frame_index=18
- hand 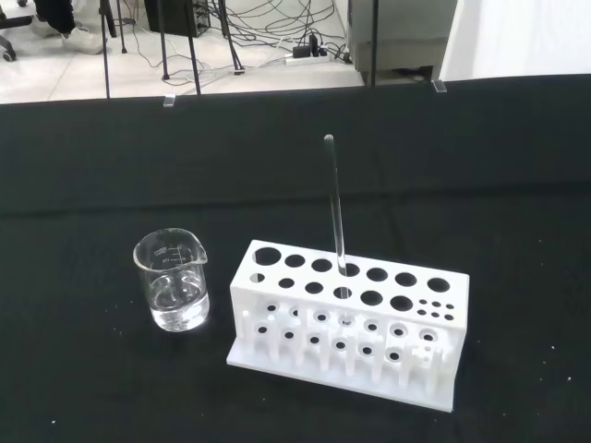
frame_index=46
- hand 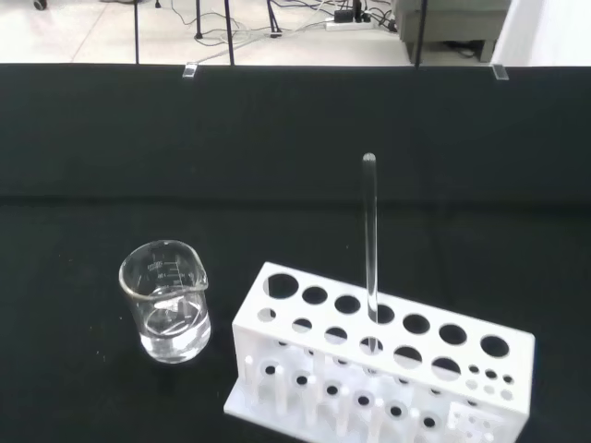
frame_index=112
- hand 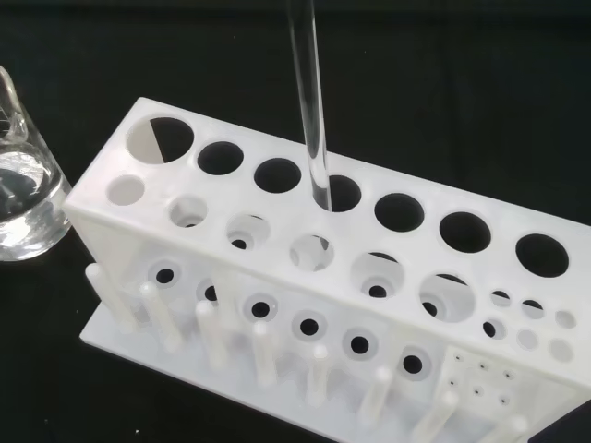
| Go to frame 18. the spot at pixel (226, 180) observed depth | 844 mm |
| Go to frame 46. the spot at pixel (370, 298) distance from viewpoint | 437 mm |
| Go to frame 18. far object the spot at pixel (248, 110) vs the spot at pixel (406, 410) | The spot at pixel (248, 110) |
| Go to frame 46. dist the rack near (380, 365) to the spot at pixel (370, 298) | 51 mm |
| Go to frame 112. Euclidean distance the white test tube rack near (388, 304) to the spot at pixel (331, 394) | 85 mm |
